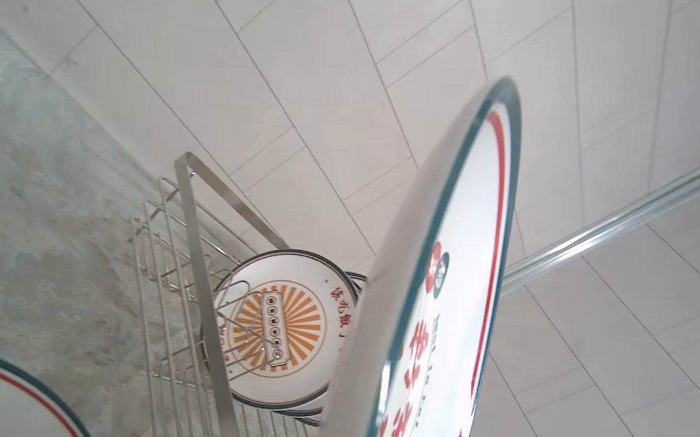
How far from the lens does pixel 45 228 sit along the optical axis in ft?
1.035

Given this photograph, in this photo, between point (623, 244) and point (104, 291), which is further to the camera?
point (623, 244)

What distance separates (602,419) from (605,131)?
467mm

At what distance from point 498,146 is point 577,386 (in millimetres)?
800

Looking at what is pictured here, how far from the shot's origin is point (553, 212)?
89.4 centimetres

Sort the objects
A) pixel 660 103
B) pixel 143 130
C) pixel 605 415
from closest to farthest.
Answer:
pixel 143 130 → pixel 605 415 → pixel 660 103

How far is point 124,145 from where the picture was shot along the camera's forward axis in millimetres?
548

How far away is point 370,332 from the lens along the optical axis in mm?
76

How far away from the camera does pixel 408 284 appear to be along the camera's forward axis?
0.080 m

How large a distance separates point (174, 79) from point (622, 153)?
780 mm

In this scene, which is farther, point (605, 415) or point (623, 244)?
point (623, 244)

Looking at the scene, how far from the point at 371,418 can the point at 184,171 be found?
34.7 cm

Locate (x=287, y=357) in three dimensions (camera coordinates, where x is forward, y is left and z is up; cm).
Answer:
(41.3, 6.9, -14.0)

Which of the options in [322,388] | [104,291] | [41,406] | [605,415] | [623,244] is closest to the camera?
[41,406]

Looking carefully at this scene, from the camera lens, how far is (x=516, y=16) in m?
0.630

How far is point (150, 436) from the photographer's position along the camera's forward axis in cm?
29.6

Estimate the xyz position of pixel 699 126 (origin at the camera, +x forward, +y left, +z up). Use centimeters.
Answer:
(86.4, -60.6, 13.7)

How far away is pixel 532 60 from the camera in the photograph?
2.222 feet

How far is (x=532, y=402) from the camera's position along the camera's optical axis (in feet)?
2.622

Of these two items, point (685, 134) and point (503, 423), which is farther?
point (685, 134)

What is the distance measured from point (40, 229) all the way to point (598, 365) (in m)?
0.908

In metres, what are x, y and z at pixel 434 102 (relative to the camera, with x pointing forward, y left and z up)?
(0.668, -0.117, 0.153)

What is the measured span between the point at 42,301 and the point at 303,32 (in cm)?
42.3
